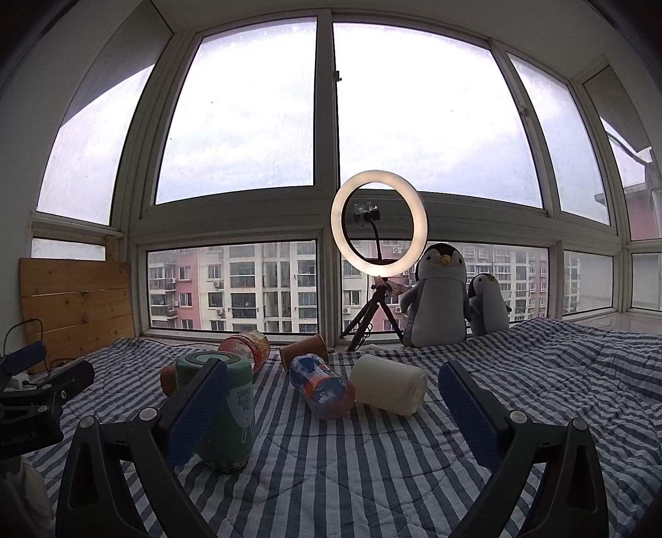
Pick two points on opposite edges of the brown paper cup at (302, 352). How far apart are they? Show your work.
Physical span ≈ 9.2 cm
Edge pixels: (280, 357), (326, 347)
Apparent span = √((326 - 280)² + (357 - 347)²) = 47 px
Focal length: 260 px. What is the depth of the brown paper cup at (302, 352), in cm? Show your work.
Depth = focal length · physical span / apparent span = 260 · 9.2 / 47 = 50.9 cm
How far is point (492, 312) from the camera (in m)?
0.64
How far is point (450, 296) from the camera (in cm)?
62.7
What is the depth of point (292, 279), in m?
0.77
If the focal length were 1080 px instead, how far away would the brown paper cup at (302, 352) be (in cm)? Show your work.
Depth = focal length · physical span / apparent span = 1080 · 9.2 / 47 = 211.4 cm
